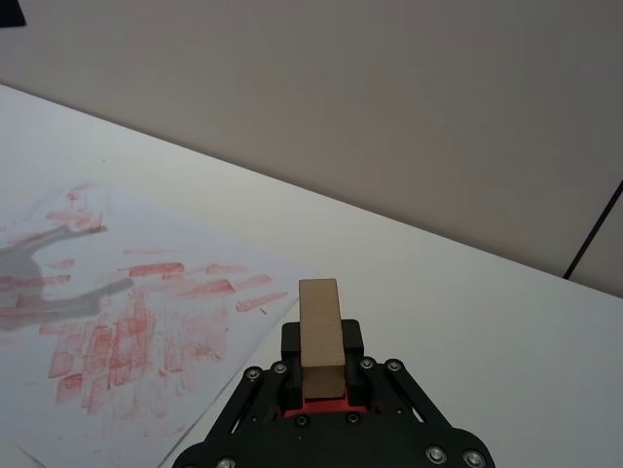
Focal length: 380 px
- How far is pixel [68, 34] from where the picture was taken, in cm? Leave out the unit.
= 53.3
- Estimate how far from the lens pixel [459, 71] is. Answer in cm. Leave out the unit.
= 34.9
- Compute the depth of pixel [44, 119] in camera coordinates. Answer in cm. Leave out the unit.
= 54.8
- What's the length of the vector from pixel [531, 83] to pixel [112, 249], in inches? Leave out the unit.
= 15.4
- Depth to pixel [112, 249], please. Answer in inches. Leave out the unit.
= 12.9
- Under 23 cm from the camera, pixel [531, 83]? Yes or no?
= no
